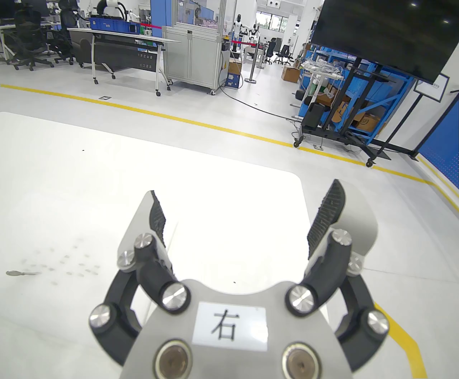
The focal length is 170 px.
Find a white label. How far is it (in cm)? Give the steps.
Location: (222, 325)
Opposite edges: (195, 323), (267, 330)
Apparent size = √((267 - 195)² + (330 - 323)²) = 72 px
Actual size ≈ 2.2 cm
Depth = focal length × actual size / apparent size = 170 × 2.2 / 72 = 5.2 cm
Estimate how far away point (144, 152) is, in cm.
45.5
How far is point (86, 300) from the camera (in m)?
0.218
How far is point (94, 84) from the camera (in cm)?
266.7
